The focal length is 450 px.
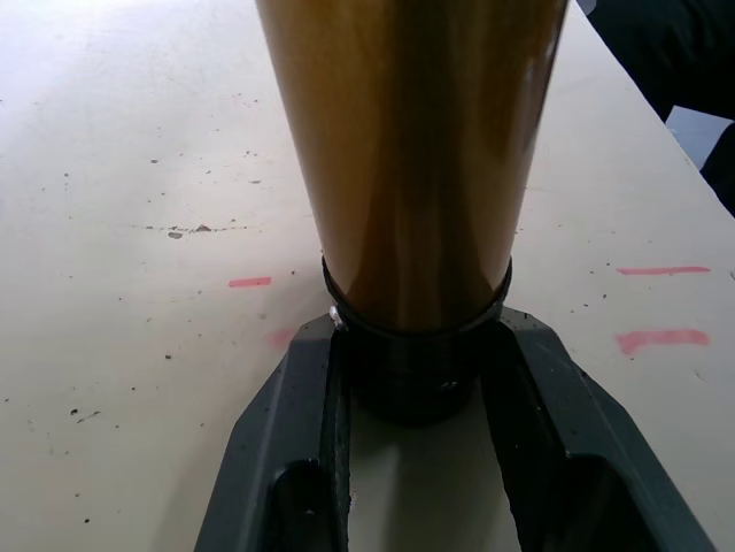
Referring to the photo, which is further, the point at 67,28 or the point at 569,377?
the point at 67,28

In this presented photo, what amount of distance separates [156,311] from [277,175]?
0.06 m

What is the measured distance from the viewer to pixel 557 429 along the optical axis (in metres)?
0.06

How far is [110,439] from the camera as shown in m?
0.09

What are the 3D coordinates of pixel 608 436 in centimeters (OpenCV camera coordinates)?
(3.2, 2.1, 6.0)

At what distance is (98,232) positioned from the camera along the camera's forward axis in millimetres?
134

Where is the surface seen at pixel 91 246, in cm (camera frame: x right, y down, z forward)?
(-8.2, -0.9, 13.0)

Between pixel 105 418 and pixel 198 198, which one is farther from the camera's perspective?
pixel 198 198

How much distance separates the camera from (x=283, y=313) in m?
0.11

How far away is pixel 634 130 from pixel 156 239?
165mm

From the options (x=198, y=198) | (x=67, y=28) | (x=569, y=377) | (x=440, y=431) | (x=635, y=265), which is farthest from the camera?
(x=67, y=28)

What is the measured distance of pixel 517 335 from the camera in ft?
0.24

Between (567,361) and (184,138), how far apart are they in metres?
0.15

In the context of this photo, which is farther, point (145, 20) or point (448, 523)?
point (145, 20)

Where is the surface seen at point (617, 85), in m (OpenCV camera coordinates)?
(0.099, -0.077, 0.179)

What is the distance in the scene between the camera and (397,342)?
0.231ft

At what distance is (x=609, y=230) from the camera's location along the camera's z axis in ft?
0.42

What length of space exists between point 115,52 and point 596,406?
0.810 ft

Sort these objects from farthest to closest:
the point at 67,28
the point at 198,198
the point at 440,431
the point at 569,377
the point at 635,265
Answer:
the point at 67,28, the point at 198,198, the point at 635,265, the point at 440,431, the point at 569,377

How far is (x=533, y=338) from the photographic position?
74mm

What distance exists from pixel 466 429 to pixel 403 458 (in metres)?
0.01

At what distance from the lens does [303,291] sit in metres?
0.12
